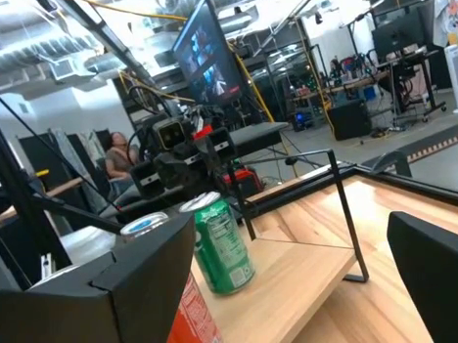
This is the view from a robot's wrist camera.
The green can @ (x=221, y=253): does the gripper go up or down in its camera picture to point straight at it? down
The adjacent can @ (x=195, y=321): does the gripper go up or down in its camera picture to point straight at it? down
Find the left/right offset of the green can @ (x=221, y=253) relative to the tips of the gripper. I need it in cm. No need to be exact. left by 7 cm
Exercise: find the lateral displacement from the fingertips to the adjacent can @ (x=195, y=321). I need it in cm. No need to be exact. left by 7 cm
How far should I advance the hand so its fingertips are level with the adjacent can @ (x=195, y=321)? I need it in cm. No need to be exact. 12 cm
Along the tool's pointing axis, how far past the tip is the green can @ (x=221, y=253)? I need it in cm. No need to be exact. 23 cm
